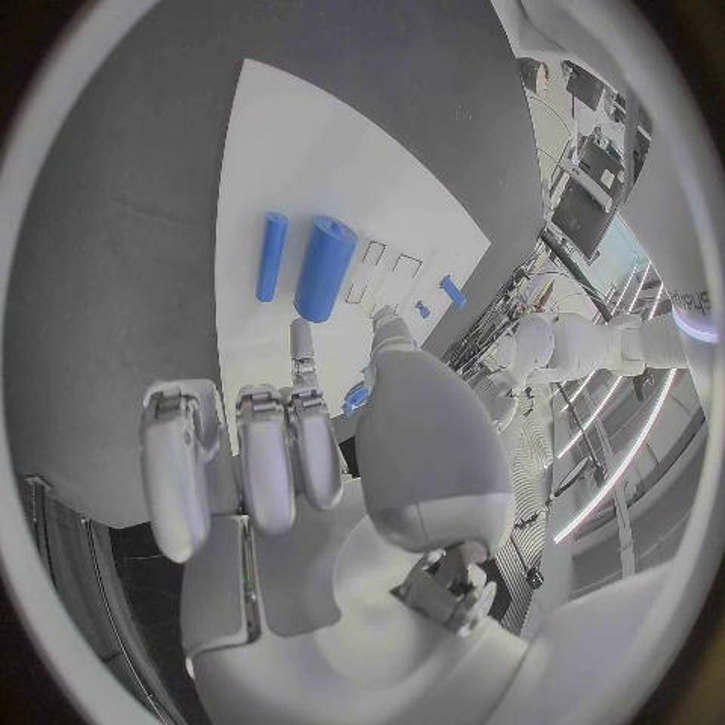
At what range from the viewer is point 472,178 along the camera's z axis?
7.08 inches

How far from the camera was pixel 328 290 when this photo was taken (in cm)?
14.4

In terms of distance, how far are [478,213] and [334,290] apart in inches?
9.40

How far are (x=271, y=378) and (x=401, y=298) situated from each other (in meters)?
0.179

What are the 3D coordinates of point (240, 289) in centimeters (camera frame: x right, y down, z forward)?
(-8.7, -4.4, 13.6)

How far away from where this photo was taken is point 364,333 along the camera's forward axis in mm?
272

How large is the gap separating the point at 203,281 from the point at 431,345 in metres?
0.462

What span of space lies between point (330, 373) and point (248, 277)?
180 millimetres

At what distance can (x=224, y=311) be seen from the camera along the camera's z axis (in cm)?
13.9

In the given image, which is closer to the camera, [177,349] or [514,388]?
[177,349]

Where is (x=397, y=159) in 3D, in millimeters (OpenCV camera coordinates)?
(33, -129, 129)

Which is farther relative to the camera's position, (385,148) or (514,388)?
(514,388)

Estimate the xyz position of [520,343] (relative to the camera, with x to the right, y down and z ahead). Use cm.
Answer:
(31.8, -2.8, 31.9)

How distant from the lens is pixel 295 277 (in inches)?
6.17

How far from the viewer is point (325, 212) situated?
0.133 meters

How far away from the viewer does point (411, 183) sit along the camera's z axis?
0.495ft

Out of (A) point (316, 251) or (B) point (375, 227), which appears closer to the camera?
(A) point (316, 251)

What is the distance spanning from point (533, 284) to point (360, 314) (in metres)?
0.873

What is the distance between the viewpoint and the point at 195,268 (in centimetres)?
11.1

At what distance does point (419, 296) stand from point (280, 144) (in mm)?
235

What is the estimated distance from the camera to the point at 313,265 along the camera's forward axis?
0.132m

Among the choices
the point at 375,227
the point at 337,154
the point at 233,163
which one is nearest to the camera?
the point at 233,163

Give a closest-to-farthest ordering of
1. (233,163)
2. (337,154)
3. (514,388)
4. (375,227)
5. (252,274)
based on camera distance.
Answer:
(233,163) < (337,154) < (252,274) < (375,227) < (514,388)
